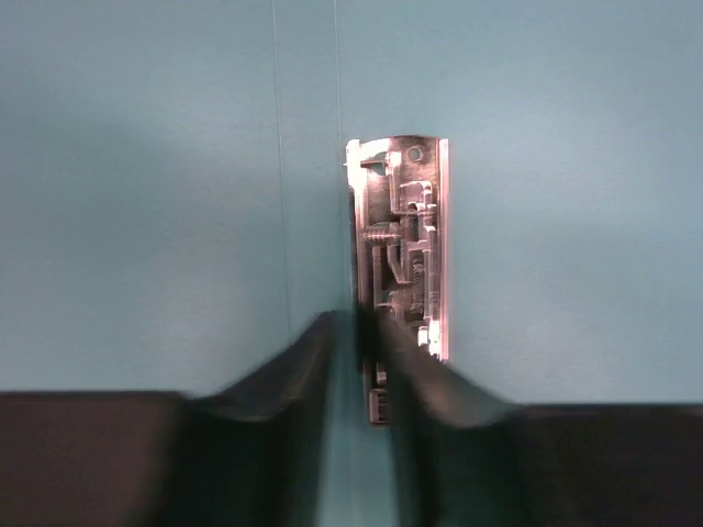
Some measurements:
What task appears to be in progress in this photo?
Gripping a small part
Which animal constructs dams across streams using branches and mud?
The beaver constructs dams across streams using branches and mud.
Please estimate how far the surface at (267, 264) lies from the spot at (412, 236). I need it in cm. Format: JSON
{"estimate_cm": 5.3}
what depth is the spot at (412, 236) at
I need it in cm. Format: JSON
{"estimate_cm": 14.0}
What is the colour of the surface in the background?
The surface is a muted blue-green.
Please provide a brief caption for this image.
Dark gripper jaws at a shiny metallic part
